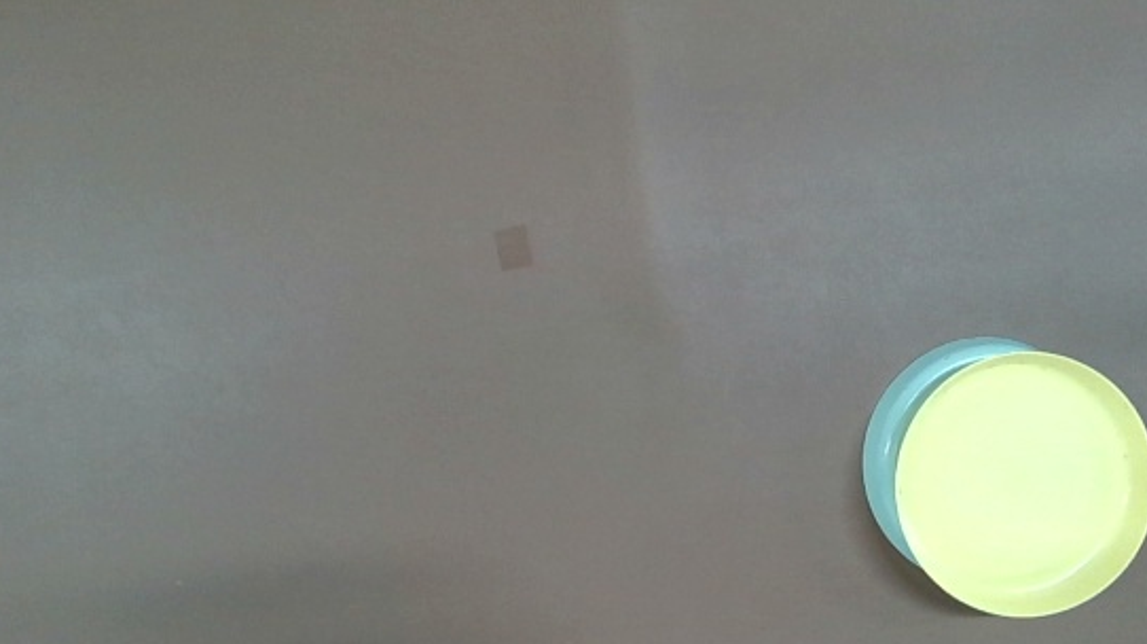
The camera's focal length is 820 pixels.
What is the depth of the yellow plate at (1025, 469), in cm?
55.4
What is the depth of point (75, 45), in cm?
58.8
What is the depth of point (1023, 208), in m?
0.60
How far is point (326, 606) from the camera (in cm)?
59.7
